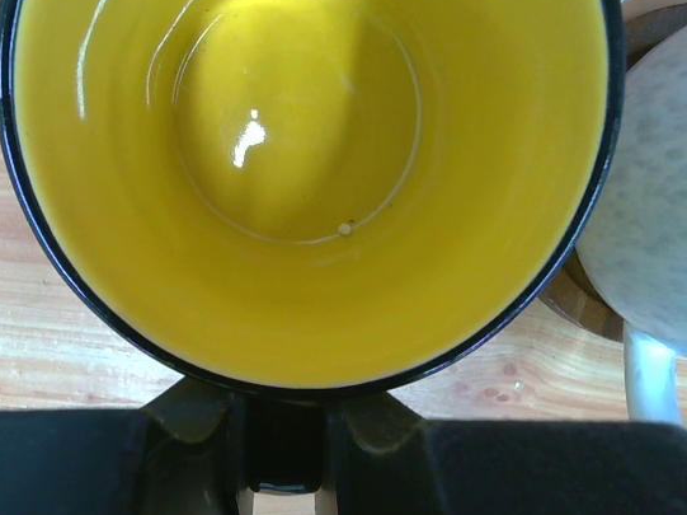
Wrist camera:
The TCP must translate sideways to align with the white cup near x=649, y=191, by 8.2 centimetres to the right.
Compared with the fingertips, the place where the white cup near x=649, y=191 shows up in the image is higher.
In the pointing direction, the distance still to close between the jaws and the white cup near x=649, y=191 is 0.5 centimetres.
